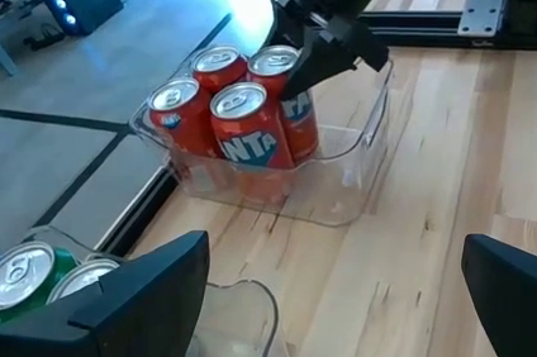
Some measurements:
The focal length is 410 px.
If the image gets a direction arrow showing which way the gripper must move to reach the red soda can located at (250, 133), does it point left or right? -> left
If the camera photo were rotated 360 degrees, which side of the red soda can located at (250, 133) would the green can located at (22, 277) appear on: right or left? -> left
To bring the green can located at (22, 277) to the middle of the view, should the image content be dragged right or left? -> right
